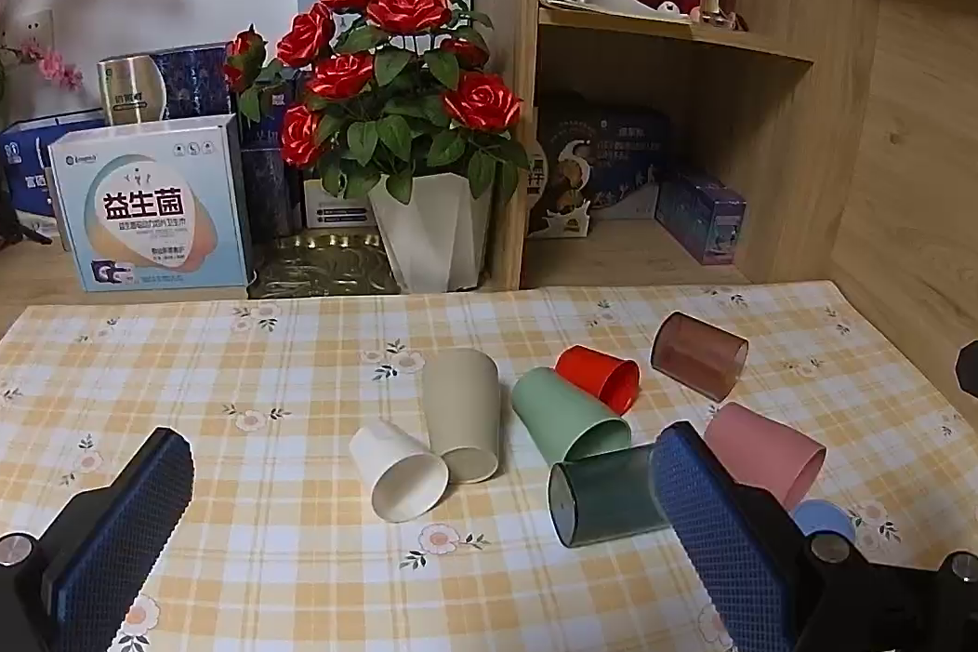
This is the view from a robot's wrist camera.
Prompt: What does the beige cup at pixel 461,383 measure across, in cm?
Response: 6.2 cm.

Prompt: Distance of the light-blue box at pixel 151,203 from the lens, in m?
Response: 0.726 m.

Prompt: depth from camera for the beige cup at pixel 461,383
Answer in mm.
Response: 481 mm.

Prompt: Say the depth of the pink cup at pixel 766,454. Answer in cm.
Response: 39.4 cm.

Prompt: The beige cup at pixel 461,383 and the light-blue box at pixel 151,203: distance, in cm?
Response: 50.8 cm.

